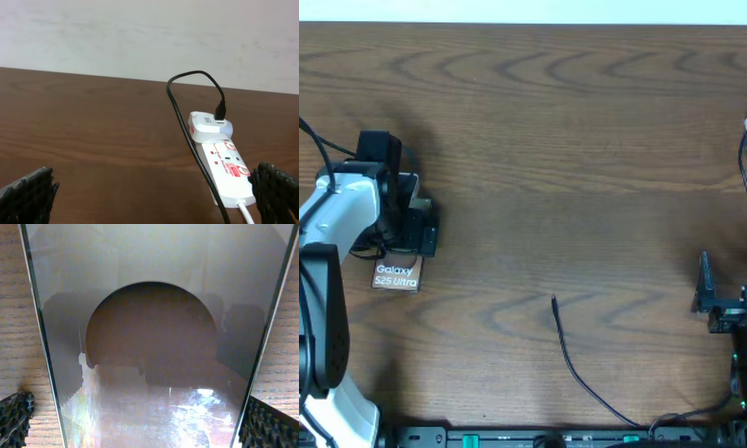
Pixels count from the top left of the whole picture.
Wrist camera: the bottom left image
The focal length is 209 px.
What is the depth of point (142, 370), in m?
0.08
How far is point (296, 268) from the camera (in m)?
0.07
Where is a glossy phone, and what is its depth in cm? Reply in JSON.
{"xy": [150, 313], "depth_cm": 7.2}
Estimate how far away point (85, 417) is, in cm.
9.4
